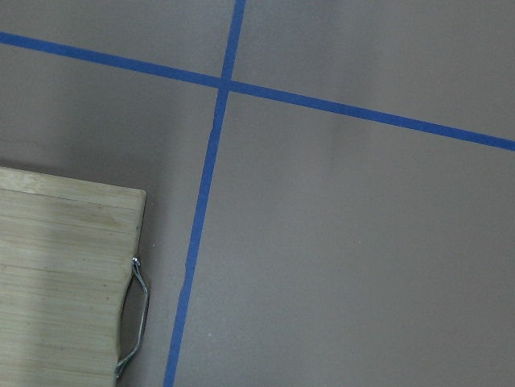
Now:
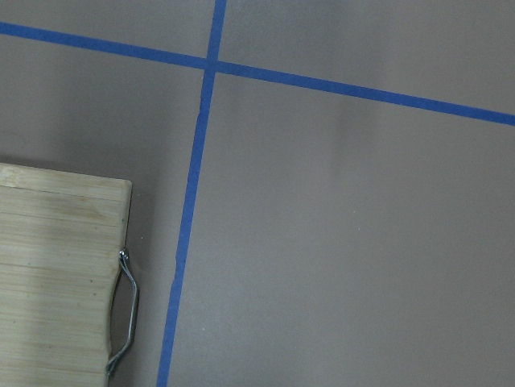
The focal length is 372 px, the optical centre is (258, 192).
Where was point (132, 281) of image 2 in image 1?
[143, 287]
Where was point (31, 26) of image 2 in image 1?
[56, 42]
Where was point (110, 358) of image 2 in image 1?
[119, 361]
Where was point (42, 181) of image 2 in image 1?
[61, 188]
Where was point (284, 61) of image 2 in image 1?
[292, 83]
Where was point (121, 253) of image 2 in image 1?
[134, 259]
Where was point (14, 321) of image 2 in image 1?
[27, 323]
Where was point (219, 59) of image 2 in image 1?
[232, 79]
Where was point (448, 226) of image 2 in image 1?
[442, 240]
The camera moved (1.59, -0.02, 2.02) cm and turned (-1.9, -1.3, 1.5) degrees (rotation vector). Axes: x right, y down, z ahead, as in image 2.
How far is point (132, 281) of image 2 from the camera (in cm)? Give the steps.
Match in image 1: (143, 287)
Lens distortion: small
Corrected for the turn = (143, 287) rotated by (1.9, 1.3, -1.5) degrees = (155, 276)
Shift in x = 155 - 132 = 23 px
Pixels from centre = 155 - 258 = -103 px
Depth = (focal length × move right - pixels from centre × move ahead) / shift = (372 × 1.59 - (-103) × 2.02) / 23 = (591.48 - (-208.06)) / 23 = 799.54 / 23 = 34.8 cm
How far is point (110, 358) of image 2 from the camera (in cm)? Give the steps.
Match in image 1: (119, 361)
Lens distortion: small
Corrected for the turn = (119, 361) rotated by (1.9, 1.3, -1.5) degrees = (135, 348)
Shift in x = 135 - 110 = 25 px
Pixels from centre = 135 - 258 = -123 px
Depth = (focal length × move right - pixels from centre × move ahead) / shift = (372 × 1.59 - (-123) × 2.02) / 25 = (591.48 - (-248.46)) / 25 = 839.94 / 25 = 33.6 cm
